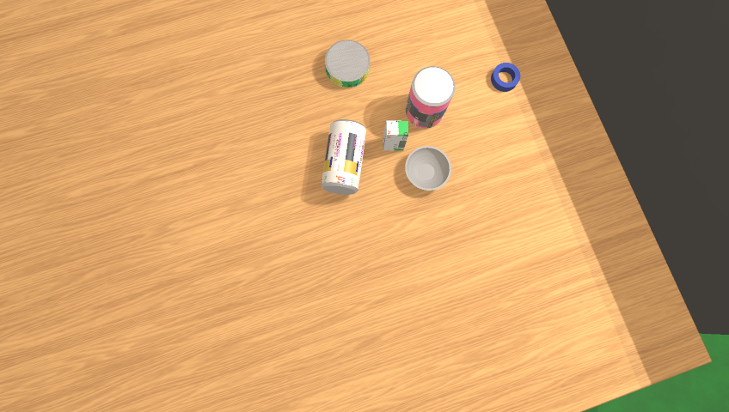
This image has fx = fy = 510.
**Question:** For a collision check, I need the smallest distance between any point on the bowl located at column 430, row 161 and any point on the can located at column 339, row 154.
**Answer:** 7.8cm.

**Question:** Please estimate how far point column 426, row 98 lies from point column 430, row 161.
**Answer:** 13.3cm.

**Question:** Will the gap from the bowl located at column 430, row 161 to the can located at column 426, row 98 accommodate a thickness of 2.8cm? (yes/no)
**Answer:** Yes.

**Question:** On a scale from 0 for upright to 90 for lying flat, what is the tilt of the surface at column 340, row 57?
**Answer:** 90 deg.

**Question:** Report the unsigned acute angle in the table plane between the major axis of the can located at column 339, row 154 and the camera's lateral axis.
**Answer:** 83 deg.

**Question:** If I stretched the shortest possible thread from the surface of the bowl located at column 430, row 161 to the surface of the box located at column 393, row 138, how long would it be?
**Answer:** 1.7cm.

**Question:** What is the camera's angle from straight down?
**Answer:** 12 deg.

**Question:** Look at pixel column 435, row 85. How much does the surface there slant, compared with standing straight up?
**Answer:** 90 deg.

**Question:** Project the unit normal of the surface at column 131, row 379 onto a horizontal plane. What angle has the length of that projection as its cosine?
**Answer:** 90 deg.

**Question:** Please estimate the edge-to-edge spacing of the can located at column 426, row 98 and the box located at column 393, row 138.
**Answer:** 3.2cm.

